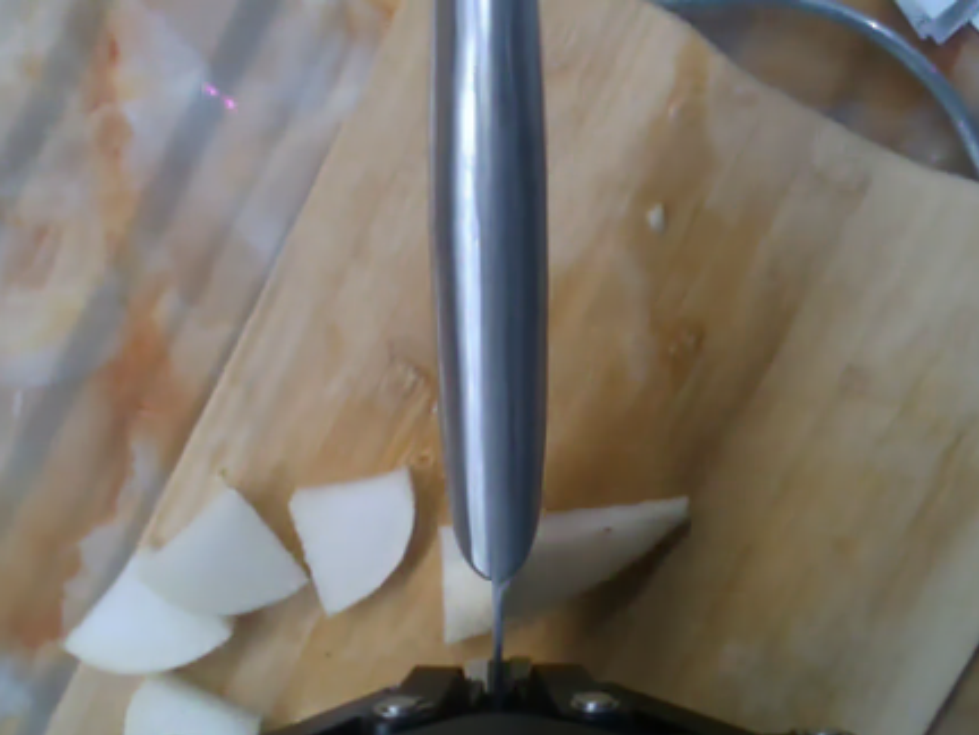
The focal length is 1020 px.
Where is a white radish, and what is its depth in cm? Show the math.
Position in the image: (225, 570)
Endpoints: (184, 607), (271, 531)
Span in pixels = sqrt((271 - 184)^2 + (607 - 531)^2) = 116 px
True span ≈ 3.0 cm
Depth = focal length * true span / span in pixels = 1020 * 3.0 / 116 = 26.4 cm
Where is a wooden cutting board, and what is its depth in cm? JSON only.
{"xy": [850, 348], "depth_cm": 29.5}
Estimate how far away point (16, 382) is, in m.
0.302
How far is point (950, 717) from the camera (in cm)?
33.1
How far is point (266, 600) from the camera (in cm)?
28.4
